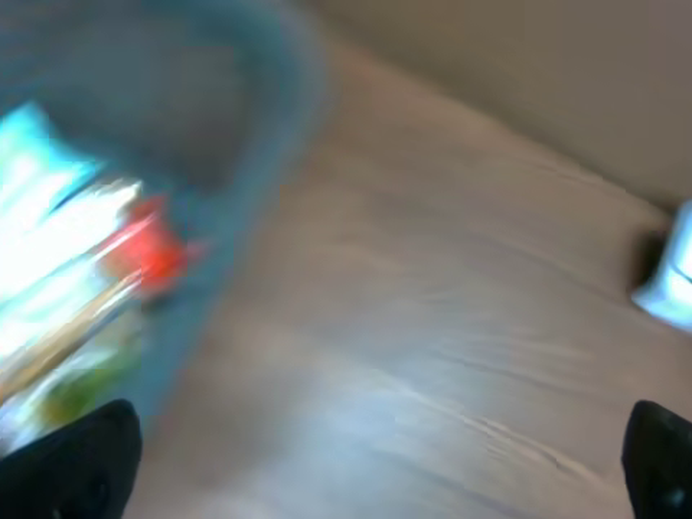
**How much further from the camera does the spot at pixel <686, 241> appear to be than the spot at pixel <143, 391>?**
8.8 centimetres

